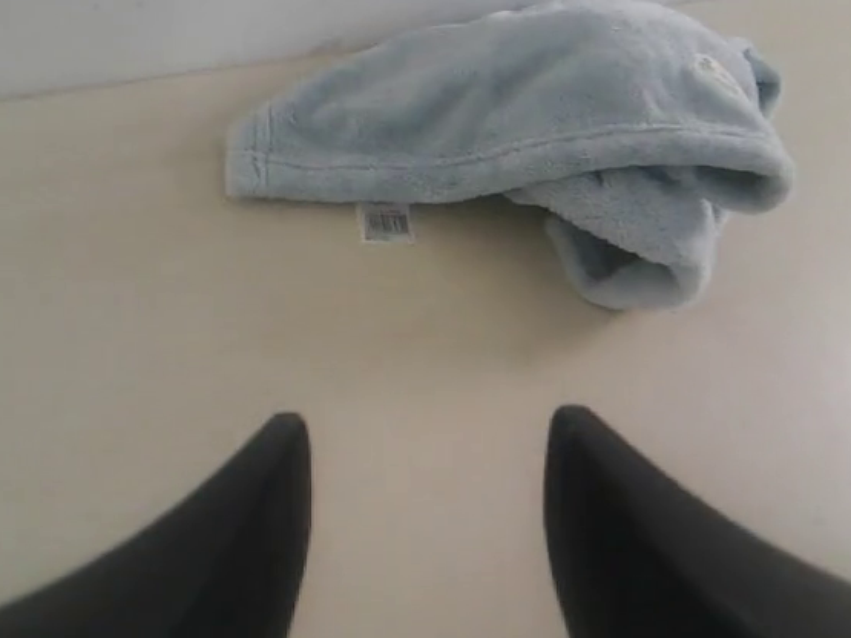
How far should the end effector advance along its axis to be level with the towel at 525,111? Answer in a sentence.
Answer:
That'd be 11.2 in.
fingertips—the small white label at 387,221 distance? Tell me briefly.
Answer:
Around 11.3 in, I'd say.
You're looking through the wrist camera. How would you move to aim straight at the towel at 525,111? Answer in a sentence.
Answer:
Move the gripper 1.8 in to the right and 1.0 in up.
